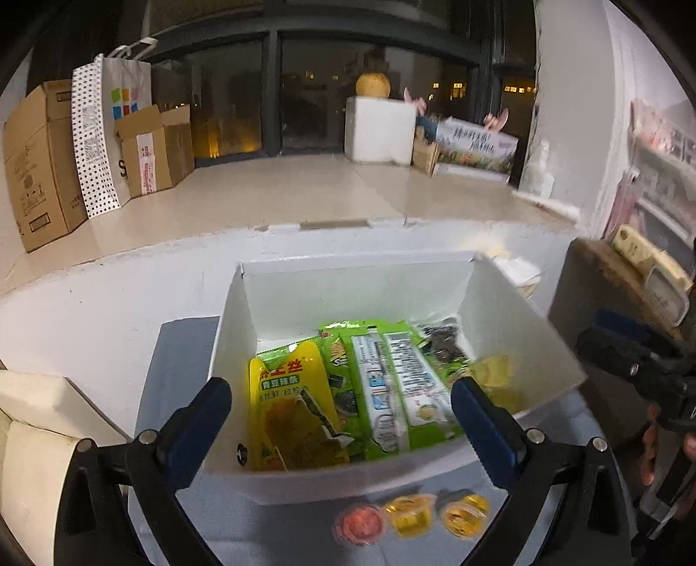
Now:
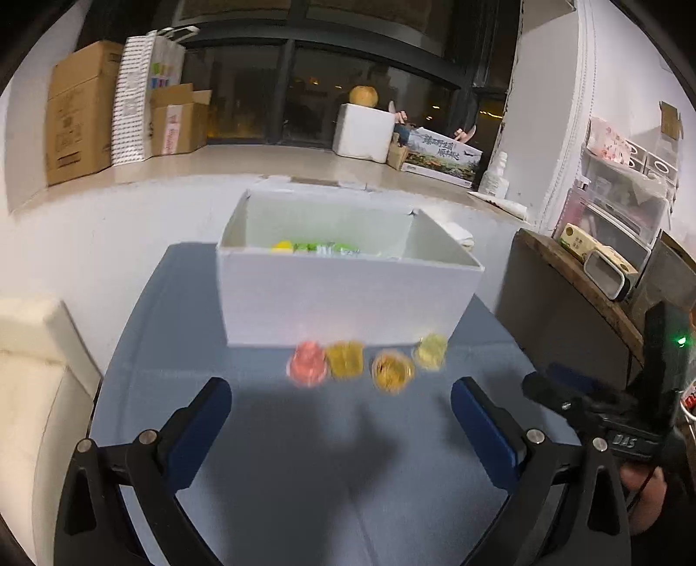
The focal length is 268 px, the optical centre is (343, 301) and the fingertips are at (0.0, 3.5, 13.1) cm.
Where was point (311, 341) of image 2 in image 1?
[362, 505]
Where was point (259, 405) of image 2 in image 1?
out of view
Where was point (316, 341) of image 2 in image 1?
[369, 505]
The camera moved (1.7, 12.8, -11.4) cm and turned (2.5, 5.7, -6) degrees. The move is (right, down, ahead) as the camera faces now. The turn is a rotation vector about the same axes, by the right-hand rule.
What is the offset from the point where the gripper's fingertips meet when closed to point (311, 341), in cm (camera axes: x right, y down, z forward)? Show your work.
In image 1: (362, 505)
Lens distortion: too large to triangulate
Depth by eye ≈ 29.4 cm
Right of the camera = (x − centre x) × depth / focal length = (311 − 343) × 29.4 / 268 = -3.5 cm
Down from the camera = (y − centre y) × depth / focal length = (341 − 301) × 29.4 / 268 = 4.4 cm
Offset = (right, down, depth) − fingertips = (-3.5, 4.4, 29.4) − (0.0, 3.5, 13.1) = (-3.5, 0.9, 16.3) cm
Would the fingertips close on that exact spot? no
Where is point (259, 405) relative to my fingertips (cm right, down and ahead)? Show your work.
In image 1: out of view, so can't triangulate
Depth by eye ≈ 23.0 cm
Right of the camera ≈ -7.9 cm
Down from the camera ≈ 9.8 cm
Offset = (right, down, depth) − fingertips = (-7.9, 9.8, 23.0) − (0.0, 3.5, 13.1) = (-7.9, 6.3, 9.9) cm
Would the fingertips close on that exact spot? no
